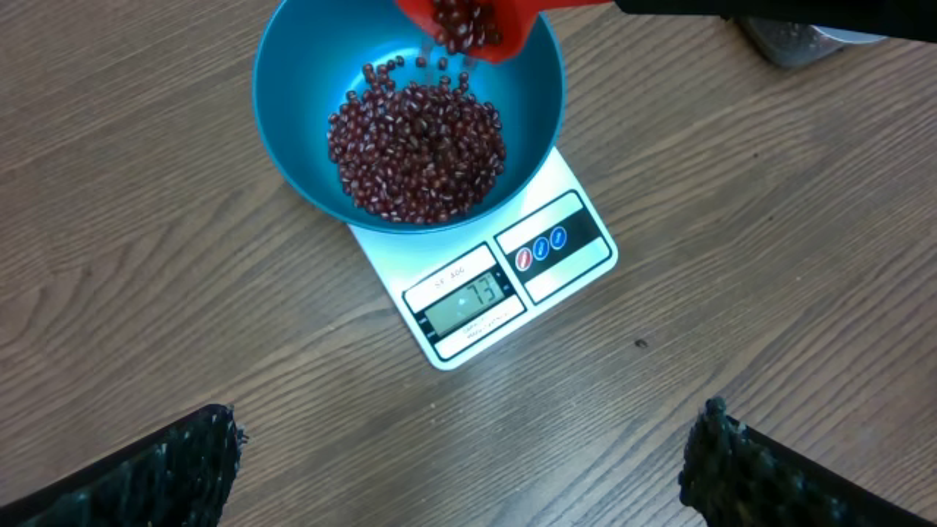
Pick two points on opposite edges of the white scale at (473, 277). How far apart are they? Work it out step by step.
Actual size ~ 15.1 cm
Opposite edges: (395, 302), (583, 191)
Apparent size = sqrt((583 - 395)**2 + (302 - 191)**2) = 218 px
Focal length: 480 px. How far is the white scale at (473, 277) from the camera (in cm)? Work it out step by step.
Distance from the camera = focal length * actual size / apparent size = 480 * 15.1 / 218 = 33.2 cm
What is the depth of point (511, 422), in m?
0.328
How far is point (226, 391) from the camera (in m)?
0.321
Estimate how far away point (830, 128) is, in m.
0.376
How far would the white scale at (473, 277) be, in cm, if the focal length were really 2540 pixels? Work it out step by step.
Distance from the camera = focal length * actual size / apparent size = 2540 * 15.1 / 218 = 175.9 cm
